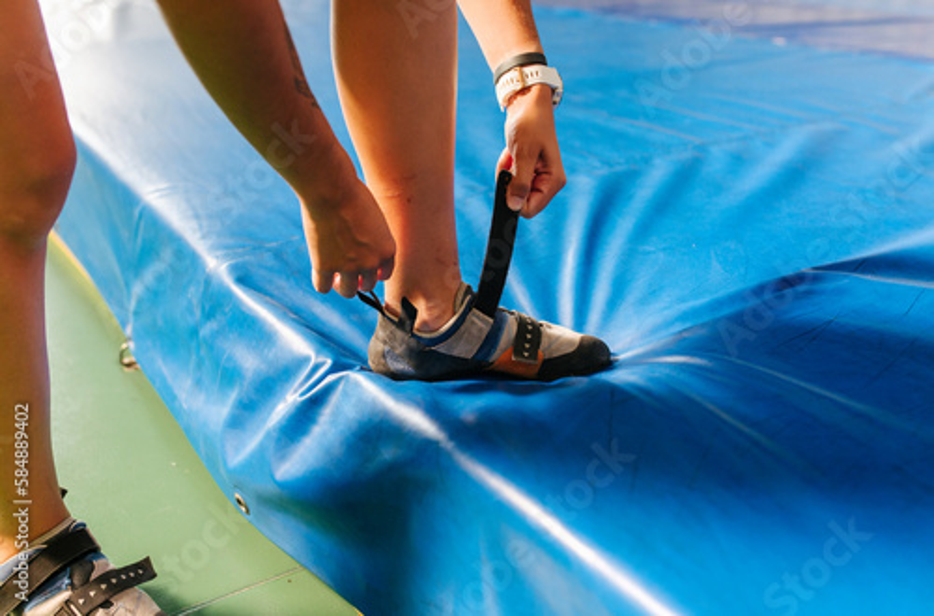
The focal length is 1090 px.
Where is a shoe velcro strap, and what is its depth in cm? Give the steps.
Position in the image: (497, 251)
Endpoints: (488, 316), (509, 172)
Span in the image = √((509 − 488)² + (316 − 172)²) = 146 px
True span ≈ 14.1 cm
Distance from the camera = focal length × true span / span in the image = 1090 × 14.1 / 146 = 105.3 cm
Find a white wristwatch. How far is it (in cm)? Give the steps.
Position in the image: (527, 81)
Endpoints: (497, 86), (559, 79)
Span in the image = √((559 − 497)² + (86 − 79)²) = 62 px
True span ≈ 6.3 cm
Distance from the camera = focal length × true span / span in the image = 1090 × 6.3 / 62 = 110.8 cm
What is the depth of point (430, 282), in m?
1.025
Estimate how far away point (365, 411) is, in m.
0.986
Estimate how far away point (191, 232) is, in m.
1.294
